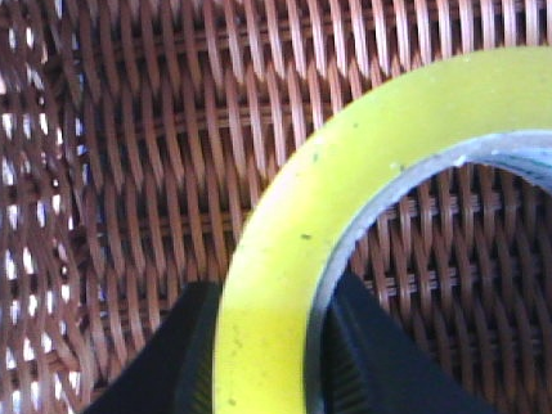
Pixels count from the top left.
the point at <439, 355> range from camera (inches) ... 7
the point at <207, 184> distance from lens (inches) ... 7
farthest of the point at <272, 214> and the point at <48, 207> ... point at <48, 207>
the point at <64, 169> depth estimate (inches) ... 7
